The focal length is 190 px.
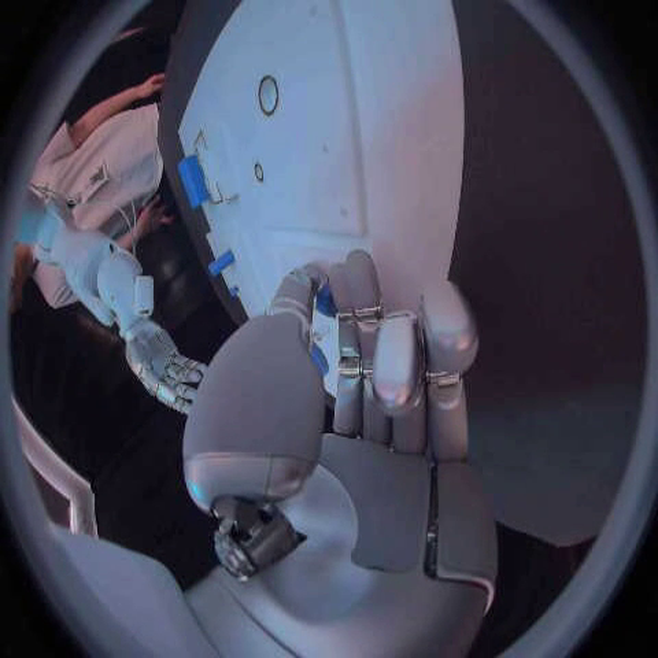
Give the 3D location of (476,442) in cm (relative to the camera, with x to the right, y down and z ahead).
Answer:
(15.3, 9.6, 14.3)

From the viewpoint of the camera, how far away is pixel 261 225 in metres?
0.16

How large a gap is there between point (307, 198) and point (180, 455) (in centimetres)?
107.6

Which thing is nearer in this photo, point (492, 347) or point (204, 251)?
point (492, 347)

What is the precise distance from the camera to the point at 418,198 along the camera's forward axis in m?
0.07

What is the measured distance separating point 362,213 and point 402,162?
0.03m

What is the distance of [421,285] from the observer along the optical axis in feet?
0.33

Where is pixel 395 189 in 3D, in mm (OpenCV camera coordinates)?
(32, -56, 79)

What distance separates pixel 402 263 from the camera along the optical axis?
3.95 inches

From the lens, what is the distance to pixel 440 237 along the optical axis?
7.9cm

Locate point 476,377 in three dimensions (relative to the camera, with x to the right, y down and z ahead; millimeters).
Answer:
(108, 29, 110)

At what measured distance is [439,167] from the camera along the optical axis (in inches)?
2.42

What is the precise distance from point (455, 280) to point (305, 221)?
0.10 meters

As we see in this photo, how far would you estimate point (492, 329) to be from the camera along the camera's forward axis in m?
0.09

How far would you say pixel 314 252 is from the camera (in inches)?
5.46

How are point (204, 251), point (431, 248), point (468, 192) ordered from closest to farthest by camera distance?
point (468, 192) → point (431, 248) → point (204, 251)

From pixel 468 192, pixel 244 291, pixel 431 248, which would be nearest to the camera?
pixel 468 192

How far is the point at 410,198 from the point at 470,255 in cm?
3.9

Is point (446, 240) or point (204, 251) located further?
point (204, 251)

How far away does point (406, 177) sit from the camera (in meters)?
0.07

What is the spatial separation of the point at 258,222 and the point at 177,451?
3.409ft

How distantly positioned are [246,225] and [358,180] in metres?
0.16
